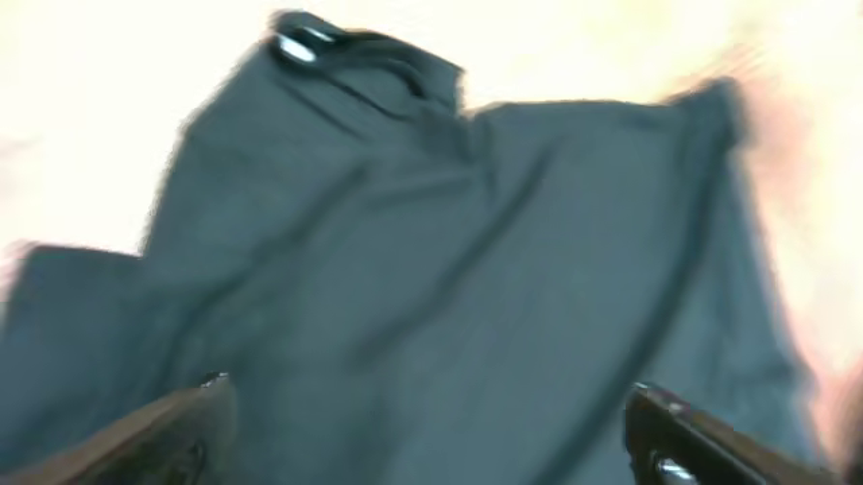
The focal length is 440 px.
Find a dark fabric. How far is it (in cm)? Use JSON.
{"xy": [436, 268], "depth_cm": 31.4}
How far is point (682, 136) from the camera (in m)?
0.421
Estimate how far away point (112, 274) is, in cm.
24.9
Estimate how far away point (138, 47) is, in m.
0.279
